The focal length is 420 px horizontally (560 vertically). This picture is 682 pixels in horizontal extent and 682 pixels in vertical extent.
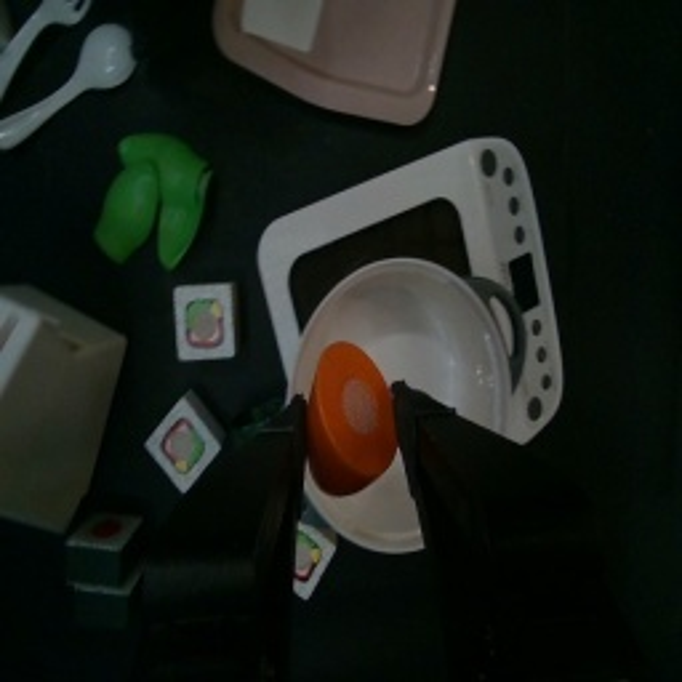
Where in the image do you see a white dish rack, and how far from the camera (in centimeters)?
[499, 217], 27.4 centimeters

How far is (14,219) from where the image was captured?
27.1cm

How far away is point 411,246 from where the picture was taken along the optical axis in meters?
0.279

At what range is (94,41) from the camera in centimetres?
25.4

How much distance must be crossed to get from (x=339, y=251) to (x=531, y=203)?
13.0 centimetres

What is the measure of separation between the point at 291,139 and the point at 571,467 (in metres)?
0.266

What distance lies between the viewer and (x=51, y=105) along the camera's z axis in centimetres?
26.1

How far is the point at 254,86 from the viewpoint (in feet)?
0.877

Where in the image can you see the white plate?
[451,344]

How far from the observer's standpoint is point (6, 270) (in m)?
0.274

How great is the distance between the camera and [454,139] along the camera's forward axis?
0.904 feet

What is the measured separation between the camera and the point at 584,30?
0.894 ft

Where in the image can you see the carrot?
(347, 414)

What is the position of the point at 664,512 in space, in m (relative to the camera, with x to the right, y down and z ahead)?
(0.245, 0.096, 0.314)

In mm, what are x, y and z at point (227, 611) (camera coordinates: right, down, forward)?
(-19, 34, 70)

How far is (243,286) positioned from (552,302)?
0.213 metres

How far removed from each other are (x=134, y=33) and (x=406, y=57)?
0.172 metres
